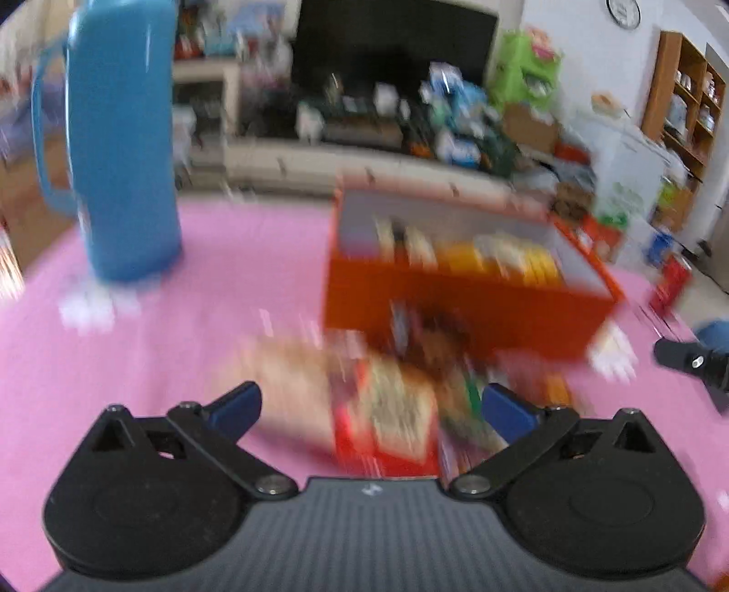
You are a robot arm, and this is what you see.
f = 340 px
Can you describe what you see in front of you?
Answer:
A black gripper with blue pads is open in front of a pink surface holding a tall blue jug, an open orange box with things inside, and several packets, with a cluttered room behind.
Estimate how far the spot at 167,98 lies from the pink mat at 182,328 in the physical scene. Measure in mm.
Answer:
Best guess: 240 mm.
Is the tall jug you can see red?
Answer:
No, the tall jug is blue.
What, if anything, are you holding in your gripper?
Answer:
Nothing
